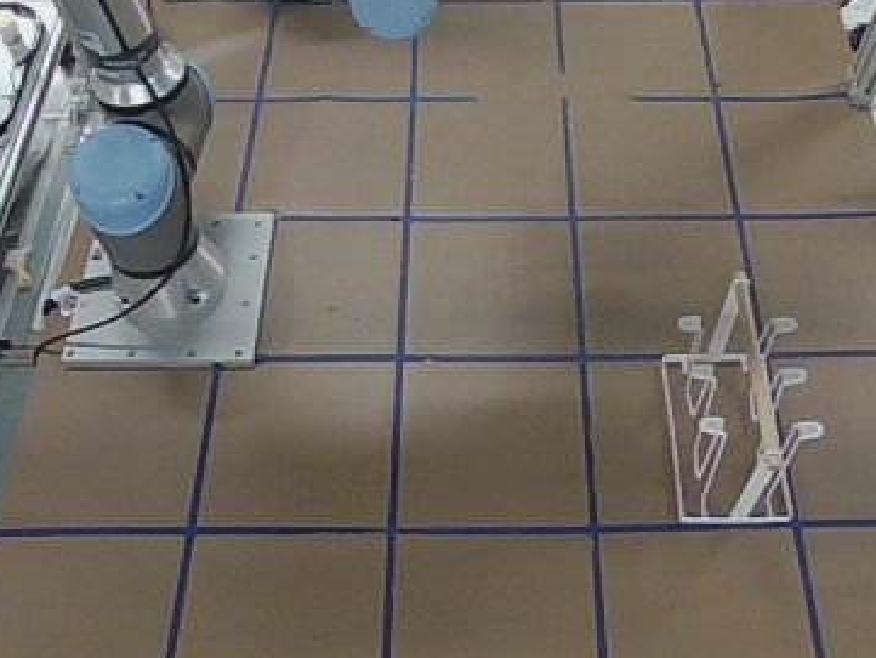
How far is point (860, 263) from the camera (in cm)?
125.5
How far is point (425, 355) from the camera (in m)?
1.183
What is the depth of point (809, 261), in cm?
125.8
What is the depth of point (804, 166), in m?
1.346
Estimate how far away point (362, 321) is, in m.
1.211
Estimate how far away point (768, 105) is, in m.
1.406
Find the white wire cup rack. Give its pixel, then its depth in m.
(731, 447), 1.109 m
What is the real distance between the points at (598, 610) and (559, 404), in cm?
27.1
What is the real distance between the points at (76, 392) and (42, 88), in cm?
162.4
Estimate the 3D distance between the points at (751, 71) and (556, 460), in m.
0.776
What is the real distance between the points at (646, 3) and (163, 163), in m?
0.909
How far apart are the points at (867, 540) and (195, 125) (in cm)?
95.8
